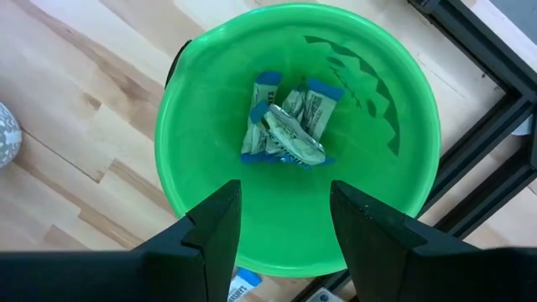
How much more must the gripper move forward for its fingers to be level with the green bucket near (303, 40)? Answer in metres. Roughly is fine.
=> 0.09 metres.
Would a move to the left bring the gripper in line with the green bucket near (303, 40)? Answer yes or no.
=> No.
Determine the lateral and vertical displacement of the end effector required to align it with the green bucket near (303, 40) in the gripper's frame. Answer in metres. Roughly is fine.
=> 0.01 metres to the right, then 0.06 metres up.
